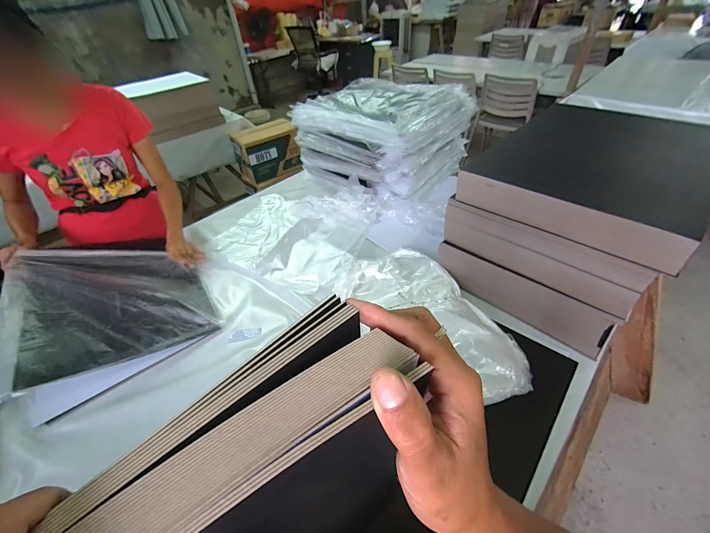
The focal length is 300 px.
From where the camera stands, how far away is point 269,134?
2.090m

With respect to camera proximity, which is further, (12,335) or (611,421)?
(611,421)

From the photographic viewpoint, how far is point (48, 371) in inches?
24.13

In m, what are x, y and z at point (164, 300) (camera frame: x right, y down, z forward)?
(-0.491, 0.087, 0.784)

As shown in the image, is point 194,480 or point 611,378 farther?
point 611,378

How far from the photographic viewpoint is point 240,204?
1223 mm

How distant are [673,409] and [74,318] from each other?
207.9cm

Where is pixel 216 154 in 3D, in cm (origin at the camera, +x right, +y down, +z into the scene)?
(-101.1, -81.7, 222.4)

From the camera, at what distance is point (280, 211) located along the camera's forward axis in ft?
3.797

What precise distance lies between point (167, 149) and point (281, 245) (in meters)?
1.621

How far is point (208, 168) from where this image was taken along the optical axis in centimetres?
225.9

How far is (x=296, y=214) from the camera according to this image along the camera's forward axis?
1128 mm

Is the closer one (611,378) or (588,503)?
(588,503)

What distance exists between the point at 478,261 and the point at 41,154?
3.854 feet

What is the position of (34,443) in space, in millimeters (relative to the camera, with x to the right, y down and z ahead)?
(-635, 350, 602)

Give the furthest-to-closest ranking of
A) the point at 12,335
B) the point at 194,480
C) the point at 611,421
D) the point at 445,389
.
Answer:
the point at 611,421 → the point at 12,335 → the point at 445,389 → the point at 194,480

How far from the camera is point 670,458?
1.140 m

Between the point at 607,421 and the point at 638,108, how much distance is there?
1.657 meters

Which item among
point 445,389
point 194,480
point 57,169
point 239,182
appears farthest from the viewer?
point 239,182

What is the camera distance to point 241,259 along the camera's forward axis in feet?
3.123

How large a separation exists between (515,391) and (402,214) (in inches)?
25.51

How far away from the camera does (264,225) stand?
110.8 cm

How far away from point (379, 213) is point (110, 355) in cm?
83.9
